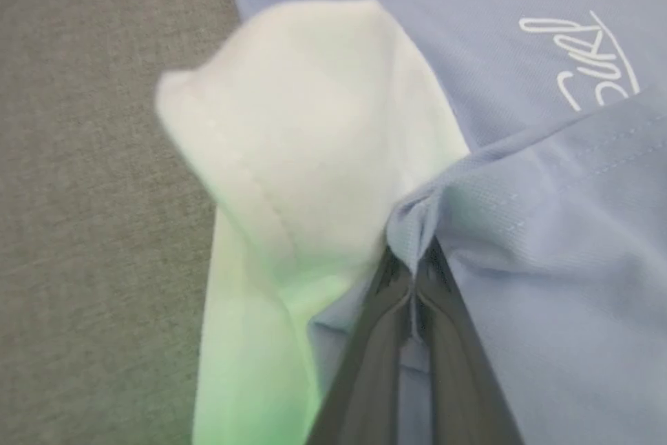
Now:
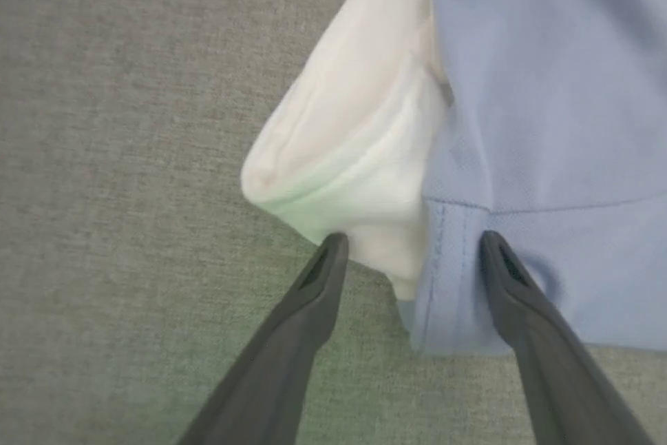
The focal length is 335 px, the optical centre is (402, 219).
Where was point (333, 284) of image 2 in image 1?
moved
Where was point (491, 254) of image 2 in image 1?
moved
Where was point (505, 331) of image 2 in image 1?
moved
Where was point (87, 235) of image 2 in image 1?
out of view
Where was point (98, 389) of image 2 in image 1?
out of view
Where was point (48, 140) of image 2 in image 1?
out of view
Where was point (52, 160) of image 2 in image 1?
out of view
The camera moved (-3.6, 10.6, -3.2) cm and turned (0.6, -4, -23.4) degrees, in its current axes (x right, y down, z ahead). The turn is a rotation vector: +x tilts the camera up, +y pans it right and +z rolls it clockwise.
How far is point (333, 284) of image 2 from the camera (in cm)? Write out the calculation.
Match in image 1: it moved, so can't triangulate
Depth ≈ 8.6 cm
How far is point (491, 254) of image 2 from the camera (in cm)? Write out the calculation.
Match in image 1: it moved, so can't triangulate
Depth ≈ 9.3 cm
